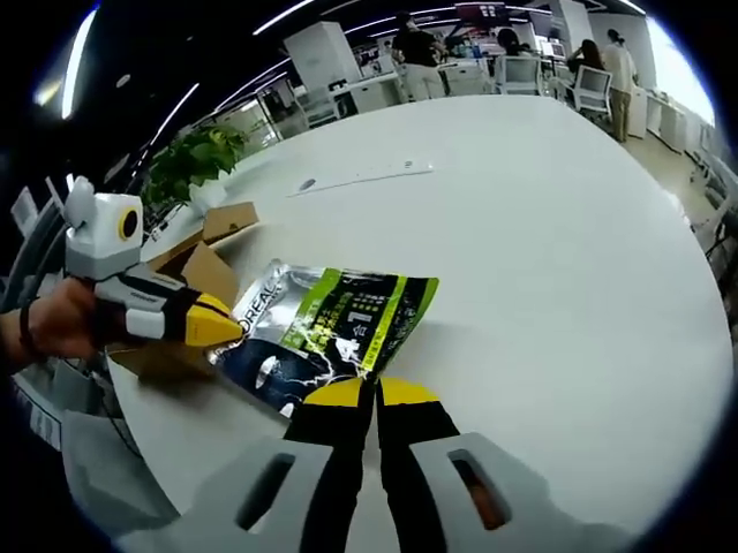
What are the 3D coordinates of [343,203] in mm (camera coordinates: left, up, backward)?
(42, 107, -363)

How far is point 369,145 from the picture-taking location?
0.51m

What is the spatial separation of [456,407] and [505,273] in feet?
0.40

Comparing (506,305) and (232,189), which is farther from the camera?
(232,189)

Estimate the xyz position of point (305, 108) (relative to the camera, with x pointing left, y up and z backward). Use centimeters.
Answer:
(88.0, 221.9, -266.4)

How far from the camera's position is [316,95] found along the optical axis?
100.15 inches

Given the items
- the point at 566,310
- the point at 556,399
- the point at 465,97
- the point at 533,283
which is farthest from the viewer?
the point at 465,97

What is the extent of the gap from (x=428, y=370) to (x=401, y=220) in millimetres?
183

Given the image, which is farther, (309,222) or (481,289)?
(309,222)

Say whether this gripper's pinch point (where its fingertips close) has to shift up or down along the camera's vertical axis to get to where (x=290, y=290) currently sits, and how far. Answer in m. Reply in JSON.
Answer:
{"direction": "up", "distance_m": 0.040}

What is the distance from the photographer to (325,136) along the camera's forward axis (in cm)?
72.6

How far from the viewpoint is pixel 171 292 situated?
0.489ft

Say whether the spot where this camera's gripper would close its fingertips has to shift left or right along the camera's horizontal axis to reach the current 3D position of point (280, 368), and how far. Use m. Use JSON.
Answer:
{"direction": "left", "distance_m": 0.071}

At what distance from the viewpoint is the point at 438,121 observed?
19.83 inches

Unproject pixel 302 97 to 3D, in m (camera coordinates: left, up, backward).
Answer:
(0.911, 2.373, -2.570)

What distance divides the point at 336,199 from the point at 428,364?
0.30 meters

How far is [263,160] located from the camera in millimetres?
847

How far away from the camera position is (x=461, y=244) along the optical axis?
233 mm

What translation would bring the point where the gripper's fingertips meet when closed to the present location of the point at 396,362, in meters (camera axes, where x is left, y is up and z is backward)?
(-0.009, -0.014, -0.051)

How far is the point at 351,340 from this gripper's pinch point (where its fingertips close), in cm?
3.3

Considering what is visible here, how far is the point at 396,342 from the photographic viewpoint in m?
0.14

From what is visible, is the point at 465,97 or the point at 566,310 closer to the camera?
the point at 566,310

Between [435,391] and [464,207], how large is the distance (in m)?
0.21

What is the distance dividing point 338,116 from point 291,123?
7.649 ft

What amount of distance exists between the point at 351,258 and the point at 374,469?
0.697 ft

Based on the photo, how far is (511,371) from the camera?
0.14m

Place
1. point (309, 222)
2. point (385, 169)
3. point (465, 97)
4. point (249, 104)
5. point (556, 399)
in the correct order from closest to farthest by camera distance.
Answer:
point (556, 399)
point (309, 222)
point (385, 169)
point (465, 97)
point (249, 104)
